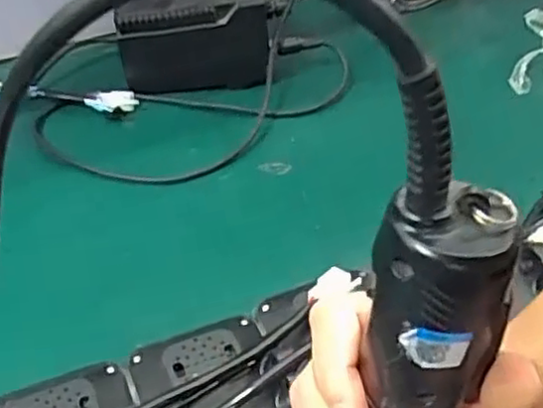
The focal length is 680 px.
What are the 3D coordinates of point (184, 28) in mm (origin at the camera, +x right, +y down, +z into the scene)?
(-80, -159, 623)

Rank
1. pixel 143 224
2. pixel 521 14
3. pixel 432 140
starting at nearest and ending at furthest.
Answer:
pixel 432 140, pixel 143 224, pixel 521 14

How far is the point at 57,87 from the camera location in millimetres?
684

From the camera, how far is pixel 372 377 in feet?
0.738

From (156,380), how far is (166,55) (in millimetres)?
336

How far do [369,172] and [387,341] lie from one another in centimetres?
41.3

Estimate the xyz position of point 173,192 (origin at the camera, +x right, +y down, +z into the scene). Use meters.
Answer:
(-0.083, -0.010, 0.572)

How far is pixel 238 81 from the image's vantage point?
67.8 centimetres

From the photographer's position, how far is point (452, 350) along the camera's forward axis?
196mm

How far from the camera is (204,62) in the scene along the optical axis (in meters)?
0.654

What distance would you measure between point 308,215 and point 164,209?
127mm

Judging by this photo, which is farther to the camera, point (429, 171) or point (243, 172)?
point (243, 172)

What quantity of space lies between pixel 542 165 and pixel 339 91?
7.88 inches

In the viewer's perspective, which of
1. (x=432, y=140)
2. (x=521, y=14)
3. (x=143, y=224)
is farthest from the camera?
(x=521, y=14)

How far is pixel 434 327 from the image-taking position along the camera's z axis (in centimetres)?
19.2

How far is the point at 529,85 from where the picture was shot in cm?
66.8

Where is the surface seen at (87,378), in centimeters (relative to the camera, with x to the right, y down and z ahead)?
(-11.7, 11.1, 42.1)

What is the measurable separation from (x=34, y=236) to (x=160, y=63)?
0.698 feet

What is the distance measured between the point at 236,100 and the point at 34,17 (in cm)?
22.4

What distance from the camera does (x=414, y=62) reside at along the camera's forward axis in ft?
0.529

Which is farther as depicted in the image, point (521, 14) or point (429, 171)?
point (521, 14)

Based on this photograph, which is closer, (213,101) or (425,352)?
(425,352)

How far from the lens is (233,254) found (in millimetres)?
600
